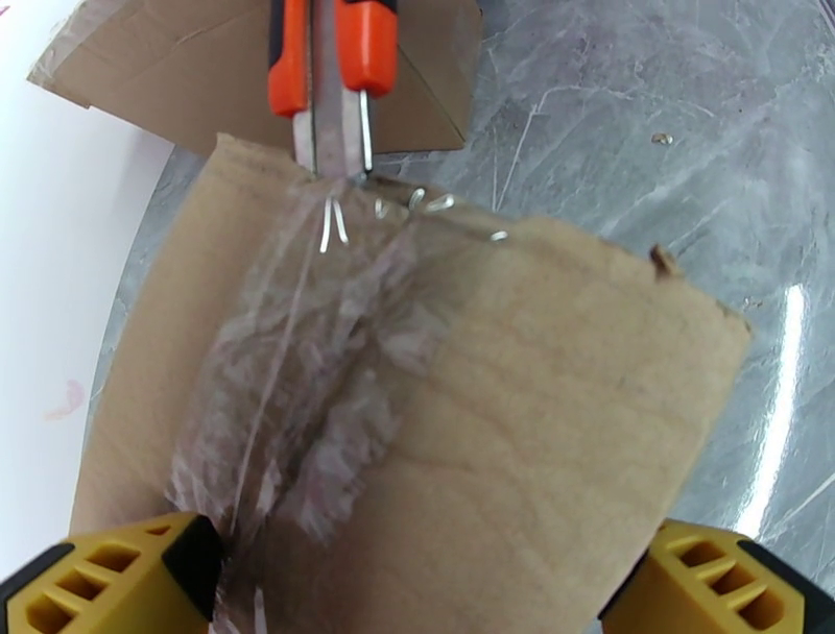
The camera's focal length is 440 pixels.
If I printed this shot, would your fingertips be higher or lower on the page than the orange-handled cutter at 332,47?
lower
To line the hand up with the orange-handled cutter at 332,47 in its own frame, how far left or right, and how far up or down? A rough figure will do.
2 centimeters to the left, 10 centimeters up
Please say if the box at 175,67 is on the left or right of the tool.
left
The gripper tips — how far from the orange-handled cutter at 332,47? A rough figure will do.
11 centimeters
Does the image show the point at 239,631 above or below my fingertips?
below
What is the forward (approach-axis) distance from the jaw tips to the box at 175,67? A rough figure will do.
17 centimeters
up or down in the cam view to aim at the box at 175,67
up
